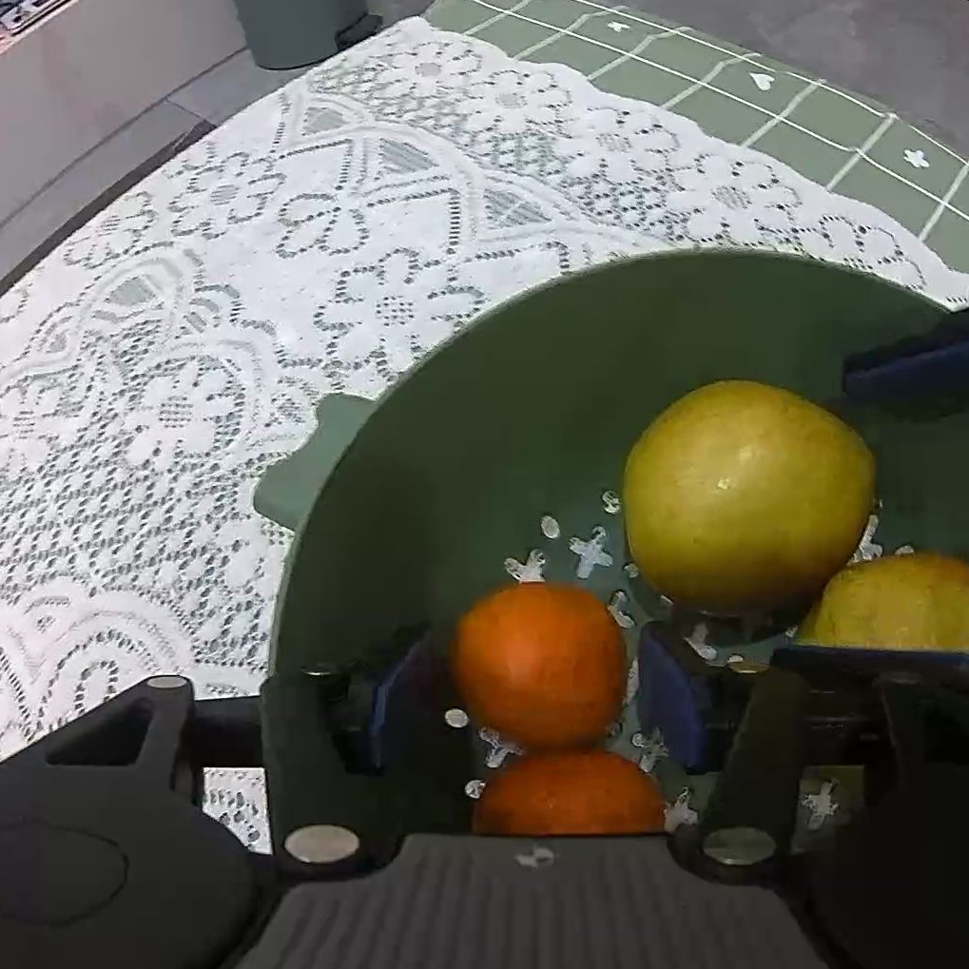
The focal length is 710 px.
Suppose something hits the large yellow-green pear-shaped fruit at (748, 489) on the side next to the small bright orange mandarin at (537, 656). Does the large yellow-green pear-shaped fruit at (748, 489) move right or left in the image? Answer: right
If a horizontal line sweeps down the photo from its top edge, which would it touch first, the large yellow-green pear-shaped fruit at (748, 489) or the small bright orange mandarin at (537, 656)? Answer: the large yellow-green pear-shaped fruit
Scanning the picture left to right like English text, which would you reach first, the large yellow-green pear-shaped fruit at (748, 489) or the small bright orange mandarin at (537, 656)? Answer: the small bright orange mandarin
Treating the picture as a map oriented with north at the top, which is further south: the small bright orange mandarin at (537, 656) or the large yellow-green pear-shaped fruit at (748, 489)? Answer: the small bright orange mandarin
